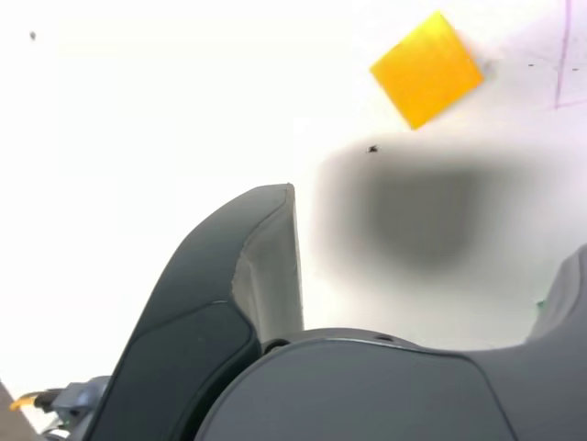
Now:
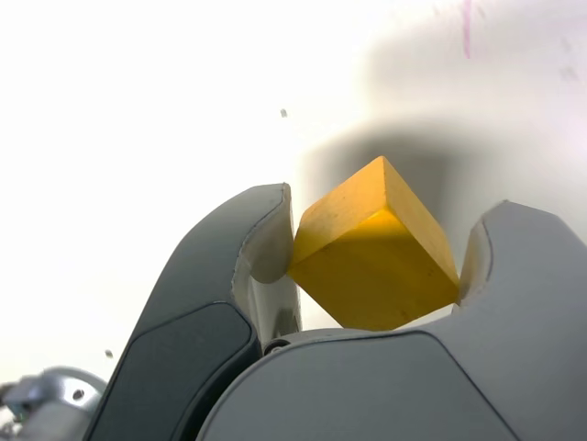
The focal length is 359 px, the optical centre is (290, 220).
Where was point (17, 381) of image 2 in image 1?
[65, 388]
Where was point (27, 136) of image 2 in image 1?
[120, 159]
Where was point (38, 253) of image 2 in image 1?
[108, 267]
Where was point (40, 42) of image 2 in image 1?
[150, 77]
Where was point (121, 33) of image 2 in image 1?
[228, 73]
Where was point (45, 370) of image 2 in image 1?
[94, 379]
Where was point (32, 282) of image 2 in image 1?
[97, 295]
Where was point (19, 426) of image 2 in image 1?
[67, 433]
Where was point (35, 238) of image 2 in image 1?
[108, 253]
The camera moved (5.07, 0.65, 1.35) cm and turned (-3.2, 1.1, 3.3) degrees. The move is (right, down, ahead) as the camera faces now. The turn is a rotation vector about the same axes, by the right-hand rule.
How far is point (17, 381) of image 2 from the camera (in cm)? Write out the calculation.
In image 1: (65, 388)
Lens distortion: small
Without the rotation = (65, 388) rotated by (3.2, -1.1, -3.3) degrees = (71, 379)
Parallax in x = 71 - 17 = 54 px
Pixels from centre = 71 - 290 = -219 px
Depth = (focal length * move right - pixels from centre * move ahead) / parallax = (359 * 5.07 - (-219) * 1.35) / 54 = (1820.13 - (-295.65)) / 54 = 2115.78 / 54 = 39.2 cm
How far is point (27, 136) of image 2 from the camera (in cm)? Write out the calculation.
In image 1: (120, 159)
Lens distortion: small
Without the rotation = (120, 159) rotated by (3.2, -1.1, -3.3) degrees = (106, 148)
Parallax in x = 106 - 27 = 79 px
Pixels from centre = 106 - 290 = -184 px
Depth = (focal length * move right - pixels from centre * move ahead) / parallax = (359 * 5.07 - (-184) * 1.35) / 79 = (1820.13 - (-248.4)) / 79 = 2068.53 / 79 = 26.2 cm
